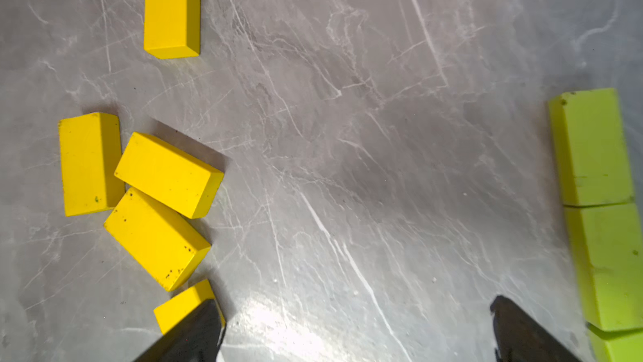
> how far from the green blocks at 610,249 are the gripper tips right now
14.7 cm.
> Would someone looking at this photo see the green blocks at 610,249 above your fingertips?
Yes.
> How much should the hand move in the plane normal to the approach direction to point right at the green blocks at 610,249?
13.7 cm to the right and 2.0 cm down.
